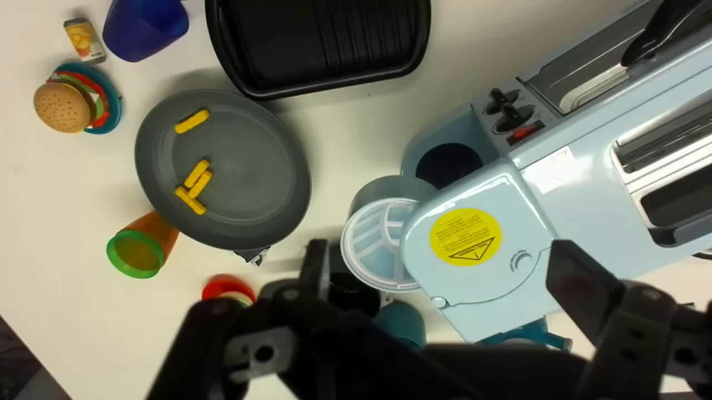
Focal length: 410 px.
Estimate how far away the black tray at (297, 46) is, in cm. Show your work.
Actual size ≈ 25.7 cm
Opposite edges: (214, 49), (425, 49)
Apparent size = 425 - 214 = 211 px
Distance from the camera = focal length * actual size / apparent size = 410 * 25.7 / 211 = 49.9 cm
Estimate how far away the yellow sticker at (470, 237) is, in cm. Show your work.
Actual size ≈ 6.5 cm
Opposite edges: (430, 237), (501, 237)
Apparent size = 501 - 430 = 71 px
Distance from the camera = focal length * actual size / apparent size = 410 * 6.5 / 71 = 37.5 cm
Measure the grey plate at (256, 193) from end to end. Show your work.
Actual size ≈ 25.8 cm
Opposite edges: (139, 128), (305, 211)
Apparent size = sqrt((305 - 139)^2 + (211 - 128)^2) = 186 px
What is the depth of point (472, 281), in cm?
40.4
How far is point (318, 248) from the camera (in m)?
0.148
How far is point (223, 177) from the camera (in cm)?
62.6
